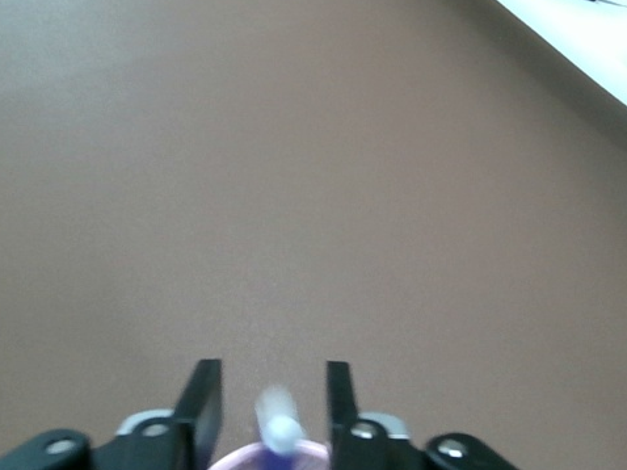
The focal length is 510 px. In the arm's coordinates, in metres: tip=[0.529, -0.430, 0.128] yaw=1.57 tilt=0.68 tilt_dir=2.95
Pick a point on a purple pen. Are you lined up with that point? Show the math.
Purple pen: at (278, 458)
Where the gripper would land, going straight down: (250, 446)
Offset right in the picture: about 0.003 m
Offset up in the picture: about -0.019 m
Picture right, in the arm's axes = (cos(yaw), sin(yaw)) = (cos(1.57), sin(1.57)) = (0.001, 1.000)
Picture up, in the arm's axes = (-sin(yaw), cos(yaw)) = (-1.000, 0.001)
Move = offset right * picture right + offset up * picture up = 0.003 * (0.001, 1.000) + (-0.019) * (-1.000, 0.001) = (0.019, 0.003) m
New position = tip + move = (0.529, -0.430) + (0.019, 0.003) = (0.548, -0.427) m
Distance to move = sqrt(0.019^2 + 0.003^2) = 0.019 m
Lined up (within 0.02 m)? 0.019 < 0.02, so yes
